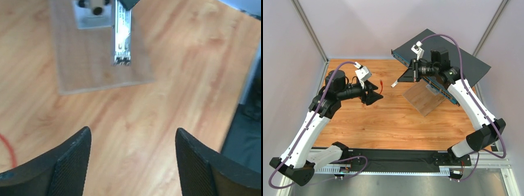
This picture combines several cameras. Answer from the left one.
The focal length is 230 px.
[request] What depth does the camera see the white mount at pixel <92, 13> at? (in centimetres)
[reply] ~55.1 cm
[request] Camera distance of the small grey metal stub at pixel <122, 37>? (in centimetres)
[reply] ~17.3 cm
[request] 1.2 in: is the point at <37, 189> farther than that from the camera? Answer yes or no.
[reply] yes
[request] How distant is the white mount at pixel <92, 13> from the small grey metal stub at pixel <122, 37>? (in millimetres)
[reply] ~417 mm
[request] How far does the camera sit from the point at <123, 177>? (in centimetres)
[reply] ~45.3 cm
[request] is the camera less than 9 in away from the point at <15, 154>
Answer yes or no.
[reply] no
